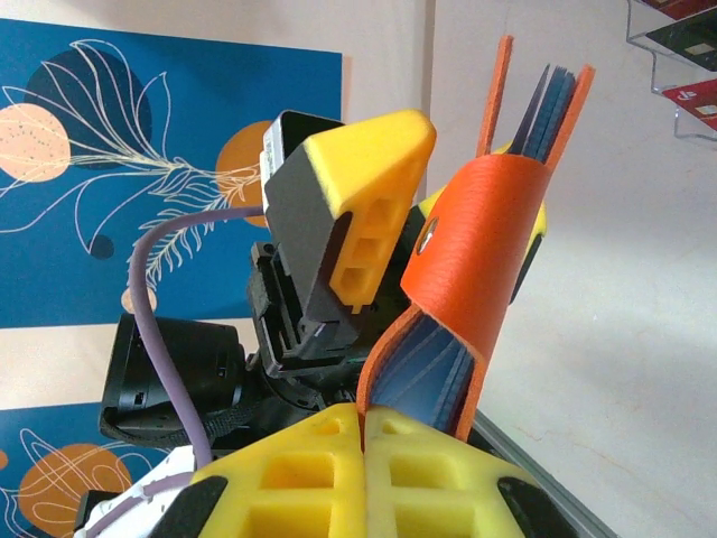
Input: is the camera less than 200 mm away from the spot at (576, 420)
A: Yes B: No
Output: B
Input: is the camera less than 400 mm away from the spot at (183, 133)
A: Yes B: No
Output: B
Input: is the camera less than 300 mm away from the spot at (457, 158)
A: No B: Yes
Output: A
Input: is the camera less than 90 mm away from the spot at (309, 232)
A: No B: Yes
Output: A
